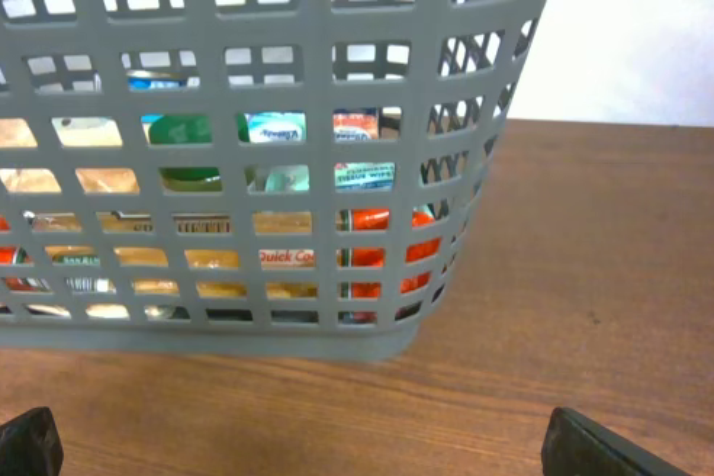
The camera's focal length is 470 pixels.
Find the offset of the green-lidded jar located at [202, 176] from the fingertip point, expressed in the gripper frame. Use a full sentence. To touch the green-lidded jar located at [202, 176], the robot must shift its gripper 4.5 centimetres left, 1.8 centimetres up and 13.2 centimetres forward.
